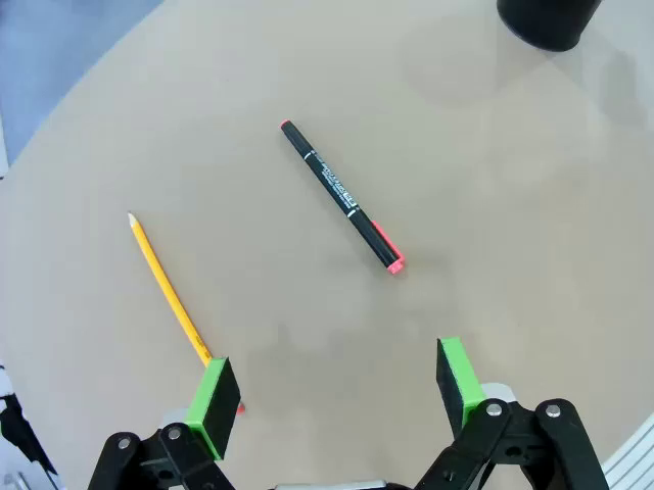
What's the distance to the point at (246, 76) from the camera position?
Answer: around 28.0 centimetres
In the actual world, the point at (295, 21) is how far from the point at (369, 376)?
Answer: around 29.3 centimetres
Quick one: the point at (98, 62) or the point at (529, 66), which is farther out from the camera?
Answer: the point at (98, 62)
What is the distance between the camera and the point at (577, 435)?
Answer: around 7.5 centimetres
